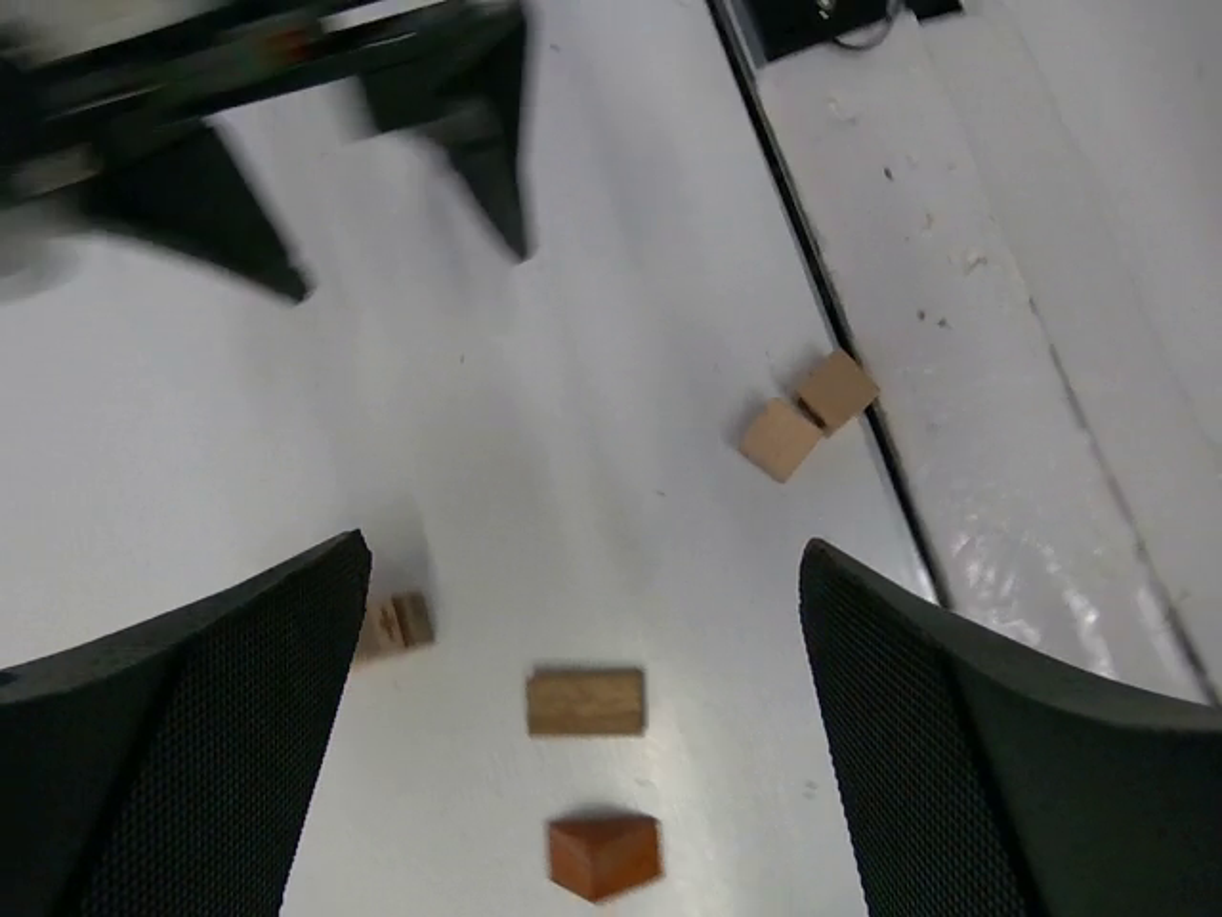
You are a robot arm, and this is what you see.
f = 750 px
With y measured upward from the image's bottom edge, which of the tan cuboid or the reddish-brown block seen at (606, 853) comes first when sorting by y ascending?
the reddish-brown block
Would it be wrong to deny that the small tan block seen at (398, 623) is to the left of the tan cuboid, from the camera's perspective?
yes
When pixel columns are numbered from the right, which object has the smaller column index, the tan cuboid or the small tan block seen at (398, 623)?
the tan cuboid
